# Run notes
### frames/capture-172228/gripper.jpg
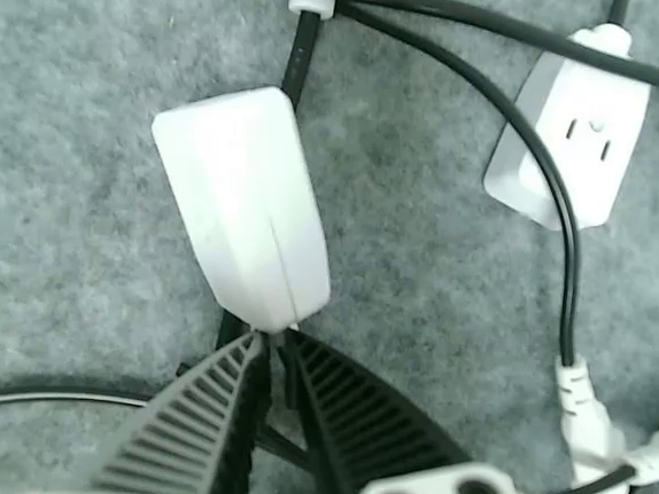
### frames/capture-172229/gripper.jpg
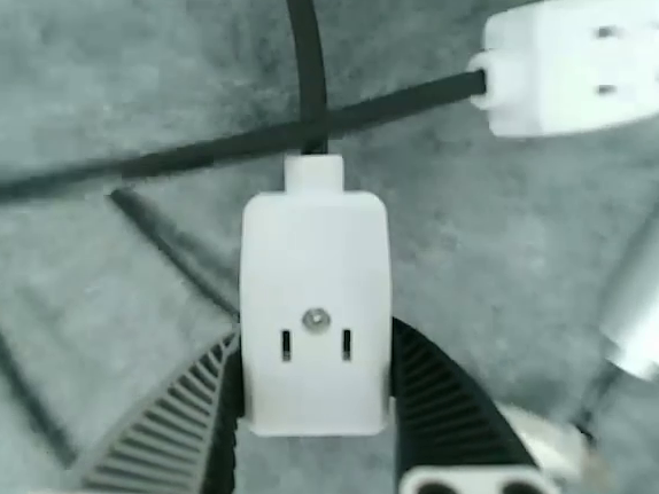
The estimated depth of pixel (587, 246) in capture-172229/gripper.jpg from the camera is 16.2 centimeters.
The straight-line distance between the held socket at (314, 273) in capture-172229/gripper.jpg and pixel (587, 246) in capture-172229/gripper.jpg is 9.9 centimeters.
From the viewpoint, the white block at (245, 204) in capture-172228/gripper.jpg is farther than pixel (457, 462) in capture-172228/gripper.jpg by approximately 3.5 centimeters.
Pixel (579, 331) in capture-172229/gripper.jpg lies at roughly 17.4 centimeters from the camera.
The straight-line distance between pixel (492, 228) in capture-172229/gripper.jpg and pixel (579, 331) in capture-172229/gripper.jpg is 4.8 centimeters.
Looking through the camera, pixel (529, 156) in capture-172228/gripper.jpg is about 14.9 centimeters away.
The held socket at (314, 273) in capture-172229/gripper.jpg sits 10.7 centimeters from the camera.
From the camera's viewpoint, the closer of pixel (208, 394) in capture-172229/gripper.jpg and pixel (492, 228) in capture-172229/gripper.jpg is pixel (208, 394) in capture-172229/gripper.jpg.
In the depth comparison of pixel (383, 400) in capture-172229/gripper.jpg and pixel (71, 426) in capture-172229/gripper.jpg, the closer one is pixel (383, 400) in capture-172229/gripper.jpg.
